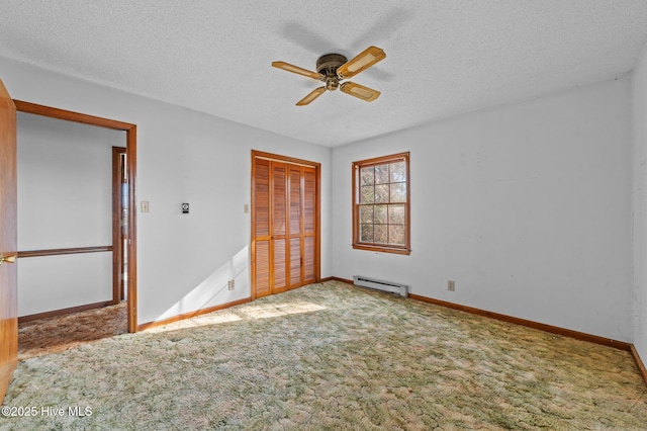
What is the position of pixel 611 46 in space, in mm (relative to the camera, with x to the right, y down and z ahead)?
(2174, -1280, 2135)

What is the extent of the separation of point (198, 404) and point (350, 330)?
1.59 m

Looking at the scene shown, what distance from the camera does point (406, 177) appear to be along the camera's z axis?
418 centimetres

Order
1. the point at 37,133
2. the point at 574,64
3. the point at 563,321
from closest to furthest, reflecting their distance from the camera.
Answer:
the point at 574,64 → the point at 563,321 → the point at 37,133

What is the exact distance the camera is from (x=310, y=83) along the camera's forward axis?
273 centimetres

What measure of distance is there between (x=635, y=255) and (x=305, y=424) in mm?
3084

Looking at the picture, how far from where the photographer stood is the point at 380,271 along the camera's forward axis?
4516 mm

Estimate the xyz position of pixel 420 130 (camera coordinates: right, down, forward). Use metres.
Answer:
(1.37, -1.22, 4.02)

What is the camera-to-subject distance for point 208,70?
2494mm

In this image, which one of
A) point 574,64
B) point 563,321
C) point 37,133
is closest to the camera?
point 574,64

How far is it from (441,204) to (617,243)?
1.70 metres

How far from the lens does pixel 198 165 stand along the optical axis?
347 centimetres

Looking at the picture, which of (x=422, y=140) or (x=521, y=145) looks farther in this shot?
(x=422, y=140)

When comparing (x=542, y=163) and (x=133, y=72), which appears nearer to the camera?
(x=133, y=72)

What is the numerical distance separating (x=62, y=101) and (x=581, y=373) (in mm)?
4911

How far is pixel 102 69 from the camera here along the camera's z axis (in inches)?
97.0

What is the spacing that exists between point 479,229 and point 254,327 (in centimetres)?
289

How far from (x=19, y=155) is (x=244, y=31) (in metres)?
3.31

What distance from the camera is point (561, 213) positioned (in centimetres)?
288

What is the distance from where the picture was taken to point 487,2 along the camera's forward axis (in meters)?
1.71

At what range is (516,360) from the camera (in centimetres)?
235

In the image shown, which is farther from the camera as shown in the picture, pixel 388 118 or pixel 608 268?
pixel 388 118

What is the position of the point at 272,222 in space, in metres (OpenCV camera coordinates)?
(-0.78, 0.10, 4.30)
